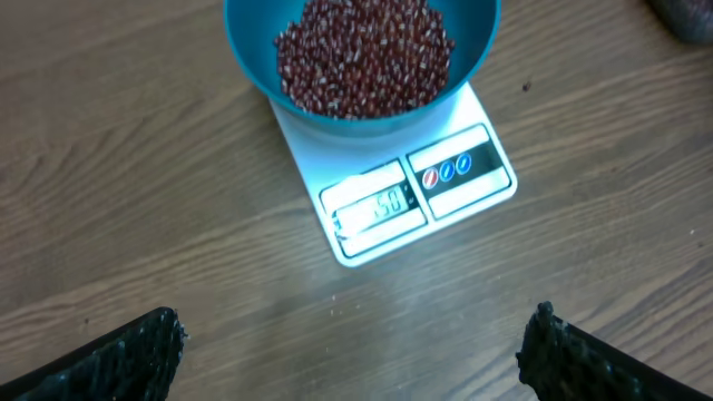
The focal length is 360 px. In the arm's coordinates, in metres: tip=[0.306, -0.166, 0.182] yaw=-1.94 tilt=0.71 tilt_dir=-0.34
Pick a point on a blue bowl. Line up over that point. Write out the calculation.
Blue bowl: pixel (362, 56)
Going straight down, the gripper lands at: (360, 307)
Offset right in the picture ≈ 0.000 m
Offset up in the picture ≈ 0.176 m
Picture right, in the arm's axes = (cos(yaw), sin(yaw)) = (cos(-1.94), sin(-1.94)) = (-0.361, -0.933)
Picture up, in the arm's axes = (-sin(yaw), cos(yaw)) = (0.933, -0.361)
Move = offset right × picture right + offset up × picture up = 0.000 × (-0.361, -0.933) + 0.176 × (0.933, -0.361) = (0.164, -0.064) m
Goal = tip + move = (0.306, -0.166) + (0.164, -0.064) = (0.470, -0.230) m
Distance to move = √(0.164² + (-0.064)²) = 0.176 m
Already lined up (within 0.02 m)? 0.176 ≥ 0.02, so no
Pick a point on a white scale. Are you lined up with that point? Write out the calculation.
White scale: pixel (418, 194)
Going straight down, the gripper lands at: (360, 307)
Offset right in the picture ≈ 0.043 m
Offset up in the picture ≈ 0.084 m
Picture right, in the arm's axes = (cos(yaw), sin(yaw)) = (cos(-1.94), sin(-1.94)) = (-0.361, -0.933)
Picture up, in the arm's axes = (-sin(yaw), cos(yaw)) = (0.933, -0.361)
Move = offset right × picture right + offset up × picture up = 0.043 × (-0.361, -0.933) + 0.084 × (0.933, -0.361) = (0.063, -0.070) m
Goal = tip + move = (0.306, -0.166) + (0.063, -0.070) = (0.369, -0.236) m
Distance to move = √(0.063² + (-0.070)²) = 0.094 m
Lined up (within 0.02 m)? 0.094 ≥ 0.02, so no
